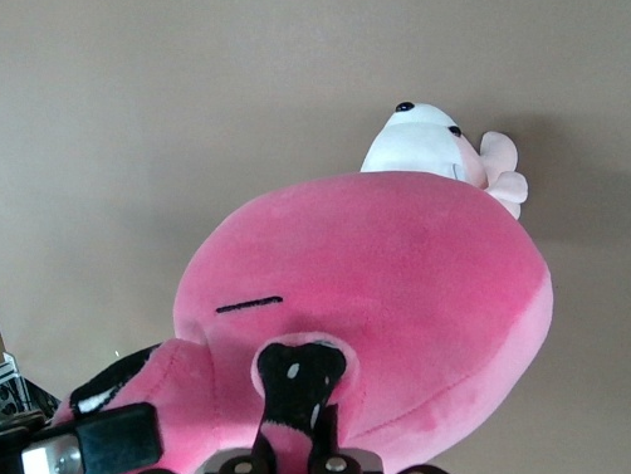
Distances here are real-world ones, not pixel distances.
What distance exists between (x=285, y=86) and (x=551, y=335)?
41.3cm

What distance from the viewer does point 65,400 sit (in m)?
0.172

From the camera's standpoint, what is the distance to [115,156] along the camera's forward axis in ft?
2.738

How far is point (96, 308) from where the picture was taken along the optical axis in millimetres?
1035

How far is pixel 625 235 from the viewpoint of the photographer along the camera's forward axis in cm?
43.0

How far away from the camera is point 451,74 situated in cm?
47.8

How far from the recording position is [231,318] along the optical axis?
0.628 ft

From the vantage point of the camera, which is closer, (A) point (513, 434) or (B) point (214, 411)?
(B) point (214, 411)

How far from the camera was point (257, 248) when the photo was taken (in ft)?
0.682

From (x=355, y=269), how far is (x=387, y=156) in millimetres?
200

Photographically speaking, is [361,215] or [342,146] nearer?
[361,215]

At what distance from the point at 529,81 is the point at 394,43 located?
143 millimetres

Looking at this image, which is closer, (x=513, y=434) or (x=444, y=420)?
(x=444, y=420)

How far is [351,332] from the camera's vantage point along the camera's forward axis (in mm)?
177

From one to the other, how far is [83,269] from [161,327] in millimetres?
239

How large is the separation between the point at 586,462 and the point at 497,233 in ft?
1.510

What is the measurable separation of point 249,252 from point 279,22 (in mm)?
447

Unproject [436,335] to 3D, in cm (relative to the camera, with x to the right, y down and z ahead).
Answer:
(4.4, 3.5, 17.3)

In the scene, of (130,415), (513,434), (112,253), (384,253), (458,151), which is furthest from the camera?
(112,253)

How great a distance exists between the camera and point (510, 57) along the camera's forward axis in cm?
44.3

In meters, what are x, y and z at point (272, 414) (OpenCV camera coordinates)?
(-0.012, 0.050, 0.135)

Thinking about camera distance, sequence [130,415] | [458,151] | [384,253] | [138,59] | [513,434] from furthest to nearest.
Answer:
[138,59], [513,434], [458,151], [384,253], [130,415]

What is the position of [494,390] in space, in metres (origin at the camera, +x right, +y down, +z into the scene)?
(0.068, 0.058, 0.179)
